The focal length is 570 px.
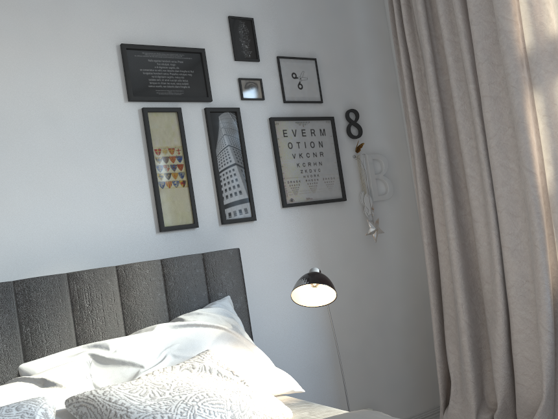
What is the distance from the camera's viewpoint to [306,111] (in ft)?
9.06

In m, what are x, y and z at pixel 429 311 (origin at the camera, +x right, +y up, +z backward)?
(0.79, -0.54, -3.01)

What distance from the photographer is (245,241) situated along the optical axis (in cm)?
249

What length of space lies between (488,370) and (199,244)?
136 cm

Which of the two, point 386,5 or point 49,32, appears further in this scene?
point 386,5

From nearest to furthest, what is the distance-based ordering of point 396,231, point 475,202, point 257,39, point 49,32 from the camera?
point 49,32 < point 475,202 < point 257,39 < point 396,231

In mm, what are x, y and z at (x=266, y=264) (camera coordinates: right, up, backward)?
(-54, -242, -2531)

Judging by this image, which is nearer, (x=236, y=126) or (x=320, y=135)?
(x=236, y=126)

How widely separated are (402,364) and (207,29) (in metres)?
1.85

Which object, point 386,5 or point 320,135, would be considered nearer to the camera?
point 320,135

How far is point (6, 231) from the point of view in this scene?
6.56 feet

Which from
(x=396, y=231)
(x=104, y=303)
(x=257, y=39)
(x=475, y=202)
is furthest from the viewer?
(x=396, y=231)

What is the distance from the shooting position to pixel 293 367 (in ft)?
8.30

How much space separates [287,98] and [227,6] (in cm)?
49

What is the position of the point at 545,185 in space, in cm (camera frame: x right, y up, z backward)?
(103, 9, -222)

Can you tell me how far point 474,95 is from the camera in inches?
94.4

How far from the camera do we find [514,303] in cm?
228

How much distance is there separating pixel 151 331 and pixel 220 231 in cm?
62

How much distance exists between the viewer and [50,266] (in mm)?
2059

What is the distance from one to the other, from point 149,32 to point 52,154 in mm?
662

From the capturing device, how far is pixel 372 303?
281 cm

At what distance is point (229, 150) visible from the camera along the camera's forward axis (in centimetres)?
250

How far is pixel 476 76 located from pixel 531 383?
4.15ft
